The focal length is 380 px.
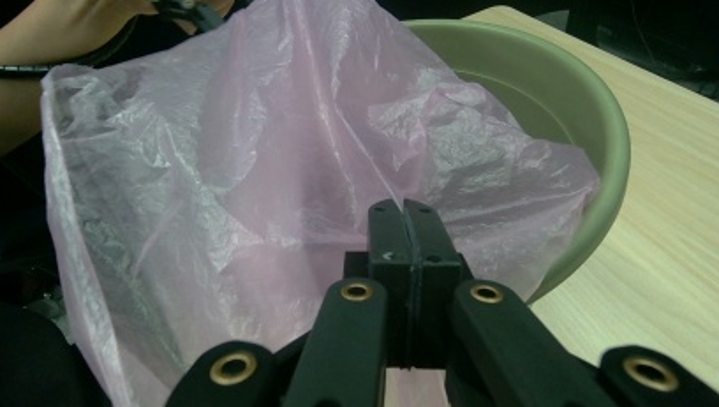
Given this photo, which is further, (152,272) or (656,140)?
(656,140)

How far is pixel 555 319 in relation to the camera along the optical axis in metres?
0.304

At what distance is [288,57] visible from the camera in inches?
7.05

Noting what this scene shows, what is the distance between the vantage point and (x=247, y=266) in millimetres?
147

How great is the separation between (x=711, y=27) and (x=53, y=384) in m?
1.894

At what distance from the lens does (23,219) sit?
0.503 metres

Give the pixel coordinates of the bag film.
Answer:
(252,166)

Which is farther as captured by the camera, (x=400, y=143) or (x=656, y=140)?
(x=656, y=140)

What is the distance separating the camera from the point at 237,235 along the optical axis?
0.522 ft

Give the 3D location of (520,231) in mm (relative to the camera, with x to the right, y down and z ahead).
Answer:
(56, 10, 133)

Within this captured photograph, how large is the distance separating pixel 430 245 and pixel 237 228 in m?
0.100

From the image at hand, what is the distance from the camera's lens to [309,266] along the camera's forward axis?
0.468 feet

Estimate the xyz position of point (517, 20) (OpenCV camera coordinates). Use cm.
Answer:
(25.8, -30.0, 61.9)

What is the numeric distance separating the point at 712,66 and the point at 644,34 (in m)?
0.250

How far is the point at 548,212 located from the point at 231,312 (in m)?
0.122

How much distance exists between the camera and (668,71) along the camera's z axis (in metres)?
1.428

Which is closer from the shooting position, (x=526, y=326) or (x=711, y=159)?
(x=526, y=326)

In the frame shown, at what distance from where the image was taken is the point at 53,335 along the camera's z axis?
406 millimetres
